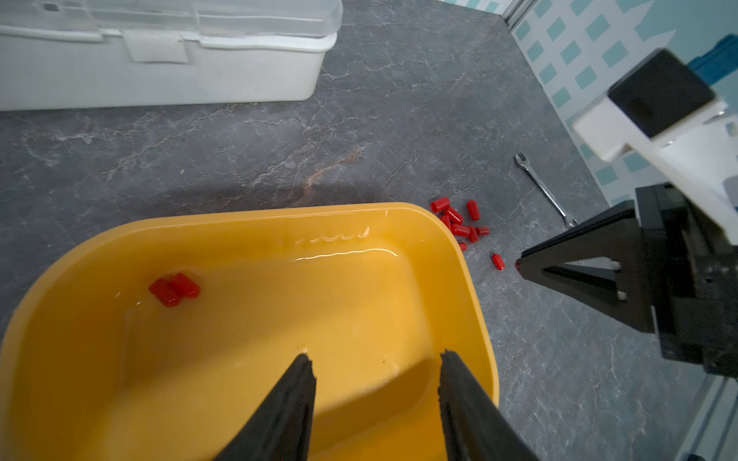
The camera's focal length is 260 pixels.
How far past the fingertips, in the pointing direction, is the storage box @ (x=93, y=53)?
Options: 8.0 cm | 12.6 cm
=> 12.6 cm
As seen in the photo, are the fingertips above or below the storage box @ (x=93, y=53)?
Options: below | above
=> below
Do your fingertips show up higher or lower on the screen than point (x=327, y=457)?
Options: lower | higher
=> higher
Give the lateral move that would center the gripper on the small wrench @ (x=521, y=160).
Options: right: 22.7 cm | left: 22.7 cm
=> right: 22.7 cm
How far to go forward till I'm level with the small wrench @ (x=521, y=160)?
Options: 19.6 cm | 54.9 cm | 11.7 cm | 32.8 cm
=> 32.8 cm
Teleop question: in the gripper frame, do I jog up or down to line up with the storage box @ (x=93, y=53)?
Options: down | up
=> up
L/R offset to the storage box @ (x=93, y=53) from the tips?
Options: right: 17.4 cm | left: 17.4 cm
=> left: 17.4 cm
